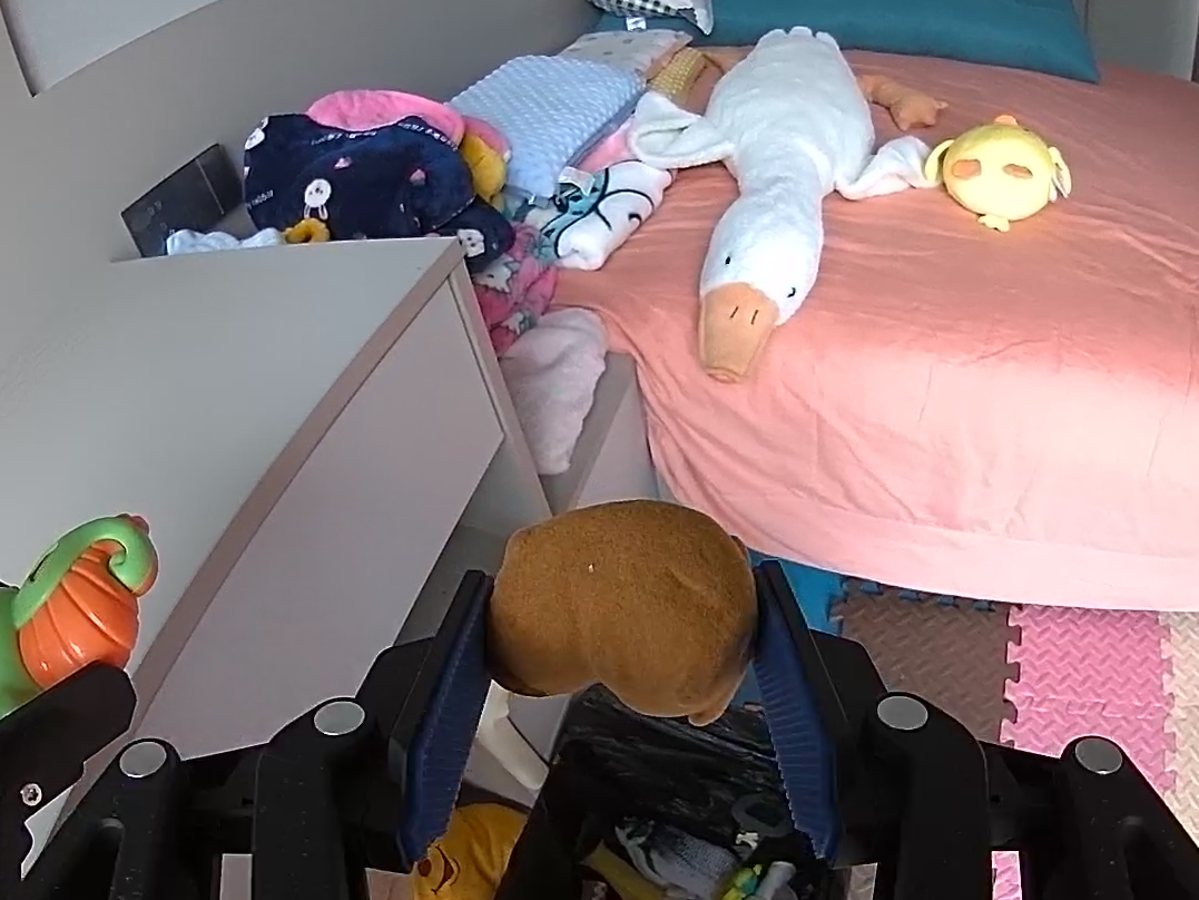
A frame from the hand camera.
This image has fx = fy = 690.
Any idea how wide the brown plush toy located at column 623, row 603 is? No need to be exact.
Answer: 4cm
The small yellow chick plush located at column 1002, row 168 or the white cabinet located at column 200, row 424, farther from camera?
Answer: the small yellow chick plush
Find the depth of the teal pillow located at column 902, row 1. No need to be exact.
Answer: 146cm
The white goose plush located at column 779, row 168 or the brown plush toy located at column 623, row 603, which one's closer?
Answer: the brown plush toy
